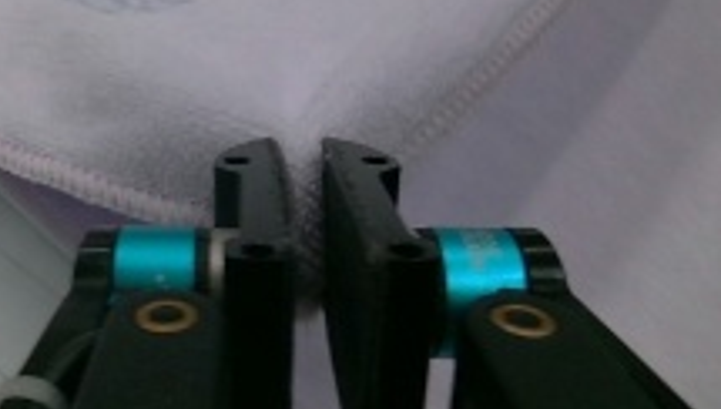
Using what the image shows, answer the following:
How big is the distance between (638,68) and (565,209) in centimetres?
5.7

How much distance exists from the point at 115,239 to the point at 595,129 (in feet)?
0.499

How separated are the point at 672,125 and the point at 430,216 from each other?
7.5cm

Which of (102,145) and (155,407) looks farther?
(102,145)

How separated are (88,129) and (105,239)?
53 mm

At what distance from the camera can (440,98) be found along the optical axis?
15.5cm

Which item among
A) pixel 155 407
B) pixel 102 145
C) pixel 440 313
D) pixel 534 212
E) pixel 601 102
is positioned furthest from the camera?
pixel 601 102

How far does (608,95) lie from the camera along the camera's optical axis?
211 millimetres

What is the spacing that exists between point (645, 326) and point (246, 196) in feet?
0.380

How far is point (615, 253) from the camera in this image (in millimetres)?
184

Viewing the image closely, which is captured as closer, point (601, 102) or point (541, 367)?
point (541, 367)

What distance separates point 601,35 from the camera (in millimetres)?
224

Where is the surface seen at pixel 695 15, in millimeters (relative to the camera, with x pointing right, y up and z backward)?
(98, 57, -235)

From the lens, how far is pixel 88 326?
7.4cm

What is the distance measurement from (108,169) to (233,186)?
1.38 inches

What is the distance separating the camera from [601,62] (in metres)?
0.217

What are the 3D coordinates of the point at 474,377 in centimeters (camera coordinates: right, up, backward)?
(1.0, -1.6, -7.3)

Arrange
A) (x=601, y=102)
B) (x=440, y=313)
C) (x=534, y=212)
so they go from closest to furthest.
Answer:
(x=440, y=313) → (x=534, y=212) → (x=601, y=102)

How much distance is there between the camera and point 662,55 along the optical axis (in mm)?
223

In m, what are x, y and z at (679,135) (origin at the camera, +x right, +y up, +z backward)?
(0.082, 0.018, -0.208)

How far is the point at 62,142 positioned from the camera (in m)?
0.125

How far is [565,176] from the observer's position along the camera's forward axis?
19.3 cm

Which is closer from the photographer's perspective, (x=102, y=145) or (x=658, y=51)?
(x=102, y=145)
